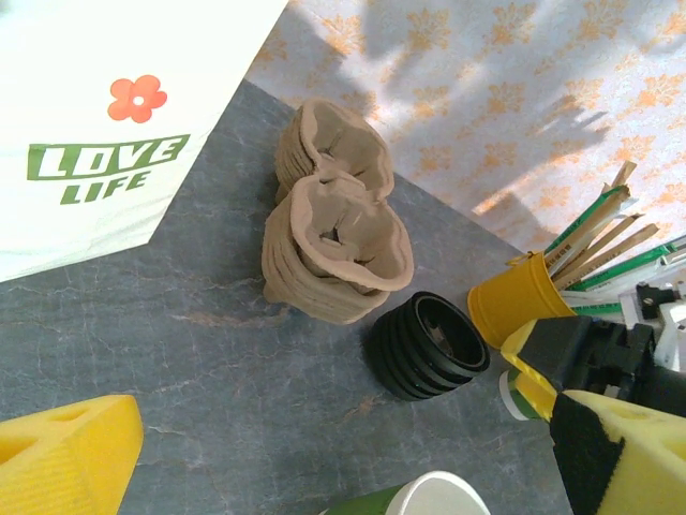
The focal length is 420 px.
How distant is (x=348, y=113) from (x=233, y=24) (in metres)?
0.269

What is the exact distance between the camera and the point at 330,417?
0.354 meters

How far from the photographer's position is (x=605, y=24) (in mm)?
467

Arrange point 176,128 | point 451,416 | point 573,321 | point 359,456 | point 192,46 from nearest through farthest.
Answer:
1. point 192,46
2. point 176,128
3. point 573,321
4. point 359,456
5. point 451,416

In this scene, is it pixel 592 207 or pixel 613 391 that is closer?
pixel 613 391

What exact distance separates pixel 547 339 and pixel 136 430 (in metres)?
0.284

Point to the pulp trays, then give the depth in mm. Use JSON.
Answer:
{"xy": [338, 241], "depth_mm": 381}

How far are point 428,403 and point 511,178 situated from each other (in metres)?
0.397

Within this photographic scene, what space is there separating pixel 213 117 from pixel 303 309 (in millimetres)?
164

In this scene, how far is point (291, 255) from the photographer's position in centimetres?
30.6

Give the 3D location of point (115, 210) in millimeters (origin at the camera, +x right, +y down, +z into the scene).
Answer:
(-130, -28, 244)

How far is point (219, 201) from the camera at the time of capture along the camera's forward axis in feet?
1.275

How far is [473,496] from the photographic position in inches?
10.27

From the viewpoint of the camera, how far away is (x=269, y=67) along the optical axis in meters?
0.514

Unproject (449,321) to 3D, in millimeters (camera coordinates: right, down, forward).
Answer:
(108, 61, 409)

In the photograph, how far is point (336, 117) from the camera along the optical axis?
1.377 ft

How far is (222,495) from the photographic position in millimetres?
277

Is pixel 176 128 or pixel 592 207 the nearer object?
pixel 176 128
